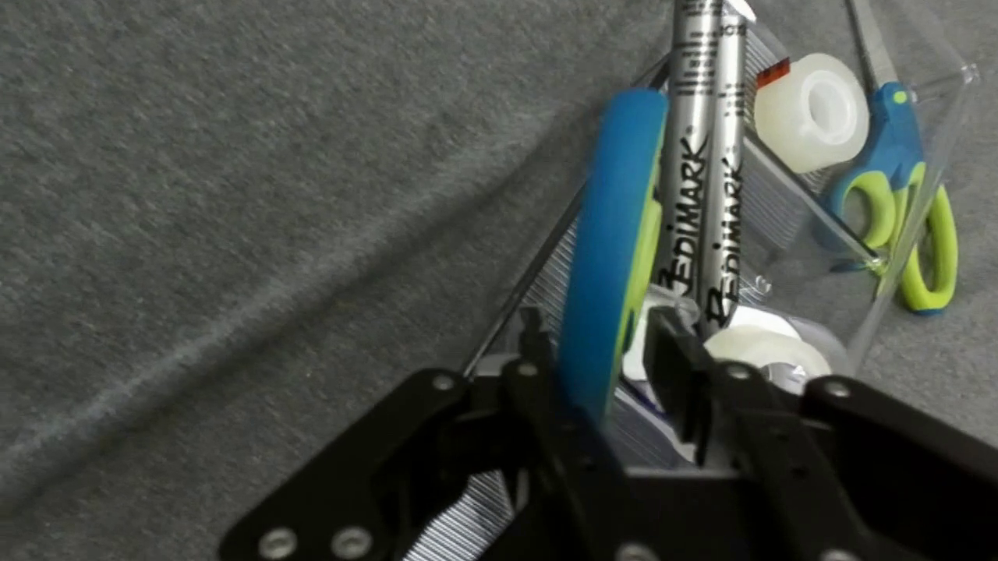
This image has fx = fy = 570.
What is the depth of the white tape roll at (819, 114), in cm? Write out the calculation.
Real span ≈ 5.2 cm
Edge pixels: (783, 76), (850, 158)
Apparent span = √((850 − 783)² + (158 − 76)²) = 106 px
Depth = focal length × real span ÷ apparent span = 570 × 5.2 ÷ 106 = 28.0 cm
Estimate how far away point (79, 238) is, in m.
0.17
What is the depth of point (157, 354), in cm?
17.8
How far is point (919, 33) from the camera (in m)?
0.33
